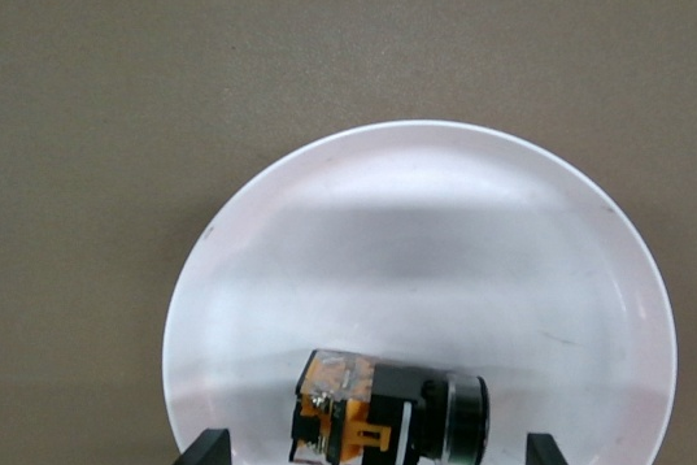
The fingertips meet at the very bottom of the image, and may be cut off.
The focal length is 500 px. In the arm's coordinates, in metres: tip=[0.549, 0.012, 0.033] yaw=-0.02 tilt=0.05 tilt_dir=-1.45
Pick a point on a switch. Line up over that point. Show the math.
Switch: at (386, 429)
Spot straight below the gripper: (383, 440)
Gap right in the image ≈ 0.001 m
Gap up in the image ≈ 0.004 m
Image right, in the arm's axes = (cos(yaw), sin(yaw)) = (cos(-0.02), sin(-0.02)) = (1.000, -0.020)
Image up, in the arm's axes = (-sin(yaw), cos(yaw)) = (0.020, 1.000)
Move = gap right × image right + gap up × image up = 0.001 × (1.000, -0.020) + 0.004 × (0.020, 1.000) = (0.001, 0.004) m
Goal = tip + move = (0.549, 0.012) + (0.001, 0.004) = (0.550, 0.016) m
Distance to move = √(0.001² + 0.004²) = 0.004 m
Lined up already (within 0.02 m)? 0.004 < 0.02, so yes
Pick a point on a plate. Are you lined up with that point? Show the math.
Plate: at (425, 222)
Spot straight below the gripper: (383, 440)
Gap right in the image ≈ 0.016 m
Gap up in the image ≈ 0.069 m
Image right, in the arm's axes = (cos(yaw), sin(yaw)) = (cos(-0.02), sin(-0.02)) = (1.000, -0.020)
Image up, in the arm's axes = (-sin(yaw), cos(yaw)) = (0.020, 1.000)
Move = gap right × image right + gap up × image up = 0.016 × (1.000, -0.020) + 0.069 × (0.020, 1.000) = (0.017, 0.069) m
Goal = tip + move = (0.549, 0.012) + (0.017, 0.069) = (0.566, 0.081) m
Distance to move = √(0.017² + 0.069²) = 0.071 m
Lined up (within 0.02 m)? 0.071 ≥ 0.02, so no
